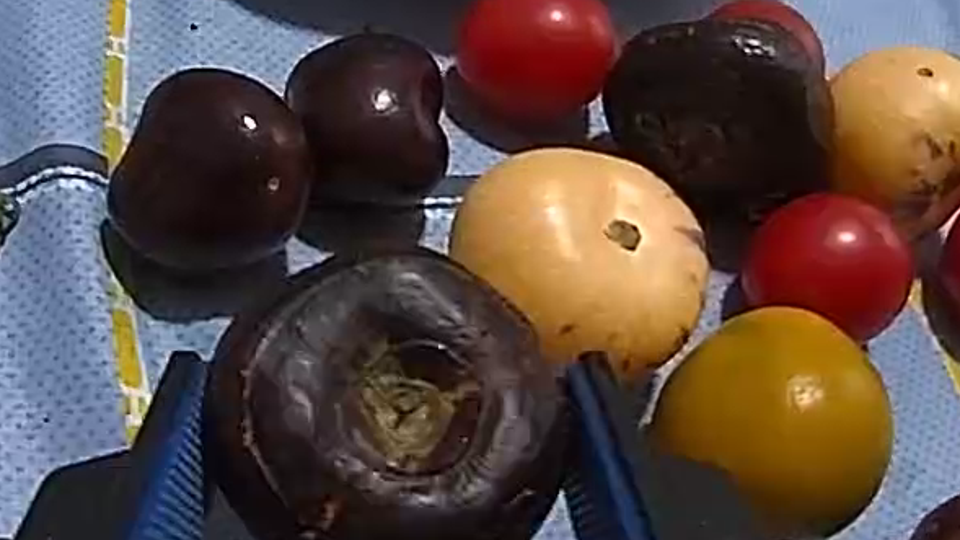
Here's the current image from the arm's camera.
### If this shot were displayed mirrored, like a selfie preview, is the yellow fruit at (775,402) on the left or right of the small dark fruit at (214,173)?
left

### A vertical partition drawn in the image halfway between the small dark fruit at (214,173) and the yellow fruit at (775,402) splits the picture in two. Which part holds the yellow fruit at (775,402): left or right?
right

